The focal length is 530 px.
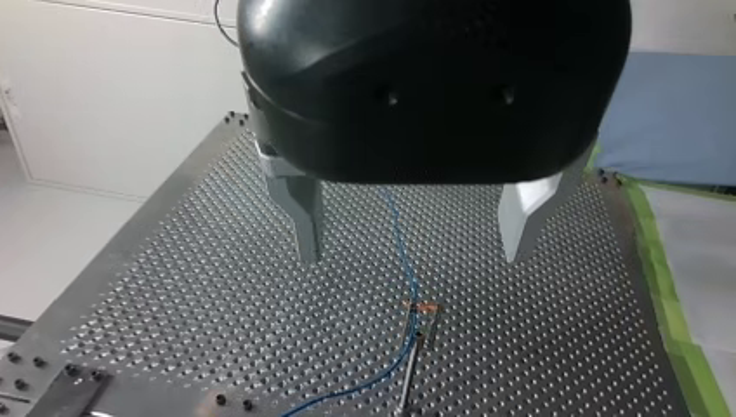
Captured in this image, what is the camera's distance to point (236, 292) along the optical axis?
0.710 meters

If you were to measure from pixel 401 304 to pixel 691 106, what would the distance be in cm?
89.2

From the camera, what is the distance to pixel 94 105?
5.712 ft

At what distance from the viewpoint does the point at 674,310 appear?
764 mm

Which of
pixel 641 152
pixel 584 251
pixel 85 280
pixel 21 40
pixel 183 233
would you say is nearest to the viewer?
pixel 85 280

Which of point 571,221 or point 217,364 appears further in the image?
point 571,221

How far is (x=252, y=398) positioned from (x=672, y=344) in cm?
54.9

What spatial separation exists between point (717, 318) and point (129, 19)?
5.288ft

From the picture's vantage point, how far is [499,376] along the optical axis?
639 mm

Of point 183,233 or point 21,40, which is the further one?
point 21,40

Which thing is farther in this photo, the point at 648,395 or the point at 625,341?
the point at 625,341

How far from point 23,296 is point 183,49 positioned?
874 millimetres

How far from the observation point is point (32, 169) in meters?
1.963

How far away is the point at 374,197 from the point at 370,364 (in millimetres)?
358

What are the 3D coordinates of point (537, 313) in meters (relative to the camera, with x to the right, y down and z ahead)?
(0.226, 0.122, 0.731)

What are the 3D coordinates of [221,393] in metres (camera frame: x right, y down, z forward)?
(-0.168, 0.186, 0.584)

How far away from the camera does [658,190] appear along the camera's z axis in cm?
103.7

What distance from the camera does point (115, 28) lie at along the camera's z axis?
5.138 ft

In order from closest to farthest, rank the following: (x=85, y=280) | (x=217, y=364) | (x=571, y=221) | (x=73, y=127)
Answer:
(x=217, y=364) → (x=85, y=280) → (x=571, y=221) → (x=73, y=127)

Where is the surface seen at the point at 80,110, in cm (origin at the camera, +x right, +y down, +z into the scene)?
(-97.7, -38.2, 176.4)

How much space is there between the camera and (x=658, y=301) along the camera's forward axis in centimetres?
77.4

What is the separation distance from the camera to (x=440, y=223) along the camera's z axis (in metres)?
0.880

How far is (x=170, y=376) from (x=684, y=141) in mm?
1085
